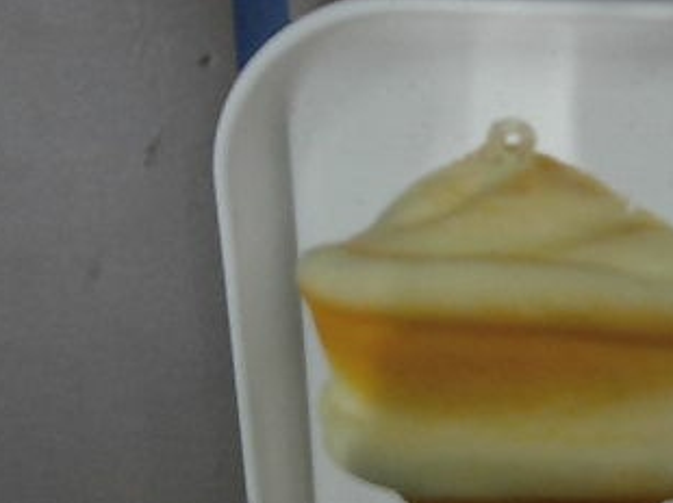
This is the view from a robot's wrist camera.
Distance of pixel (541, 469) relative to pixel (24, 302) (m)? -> Roughly 0.132 metres.
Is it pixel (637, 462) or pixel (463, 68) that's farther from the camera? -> Pixel (463, 68).
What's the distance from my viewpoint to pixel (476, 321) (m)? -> Roughly 0.120 metres.
